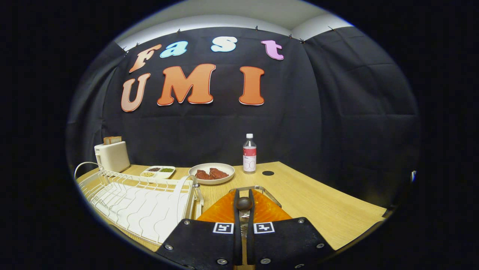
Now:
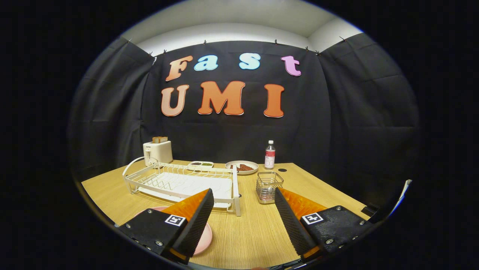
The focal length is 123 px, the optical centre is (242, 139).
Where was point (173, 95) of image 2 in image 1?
[133, 86]
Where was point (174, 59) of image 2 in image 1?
[143, 49]
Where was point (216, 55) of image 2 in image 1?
[186, 41]
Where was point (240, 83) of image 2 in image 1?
[210, 65]
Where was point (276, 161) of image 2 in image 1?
[258, 161]
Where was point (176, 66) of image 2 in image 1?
[143, 56]
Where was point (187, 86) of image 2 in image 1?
[148, 75]
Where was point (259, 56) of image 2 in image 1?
[235, 39]
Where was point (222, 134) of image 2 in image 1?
[186, 130]
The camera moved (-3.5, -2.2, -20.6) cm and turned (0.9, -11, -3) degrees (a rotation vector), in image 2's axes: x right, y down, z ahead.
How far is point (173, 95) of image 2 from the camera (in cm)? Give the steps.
In image 1: (133, 86)
Lens distortion: too large to triangulate
Depth by eye ≈ 85.9 cm
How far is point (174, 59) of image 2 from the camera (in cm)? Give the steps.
In image 1: (143, 49)
Lens distortion: too large to triangulate
Depth by eye ≈ 82.4 cm
